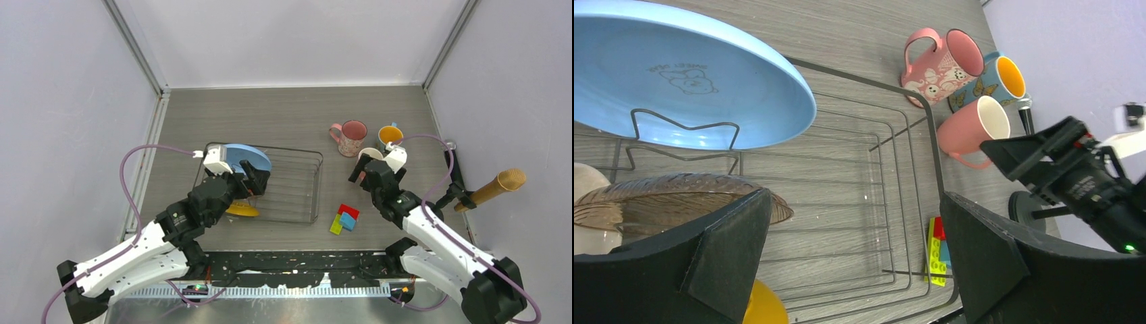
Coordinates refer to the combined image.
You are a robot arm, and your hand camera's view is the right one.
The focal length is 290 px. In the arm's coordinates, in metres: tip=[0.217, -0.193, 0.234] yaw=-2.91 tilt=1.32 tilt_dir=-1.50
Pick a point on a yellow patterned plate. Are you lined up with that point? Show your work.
Yellow patterned plate: at (655, 206)
Where the gripper would land, going straight down: (751, 246)
Offset right in the image ≈ -0.090 m
Offset up in the image ≈ 0.007 m
Image right, in the arm's axes = (cos(yaw), sin(yaw)) = (cos(-2.91), sin(-2.91)) = (-0.973, -0.230)
Image up, in the arm's axes = (-sin(yaw), cos(yaw)) = (0.230, -0.973)
Move = offset right · image right + offset up · image up = -0.090 · (-0.973, -0.230) + 0.007 · (0.230, -0.973) = (0.089, 0.014) m
Goal = tip + move = (0.217, -0.193) + (0.089, 0.014) = (0.306, -0.179) m
Distance to move = √(0.089² + 0.014²) = 0.090 m
Lined up (within 0.02 m)? 0.090 ≥ 0.02, so no
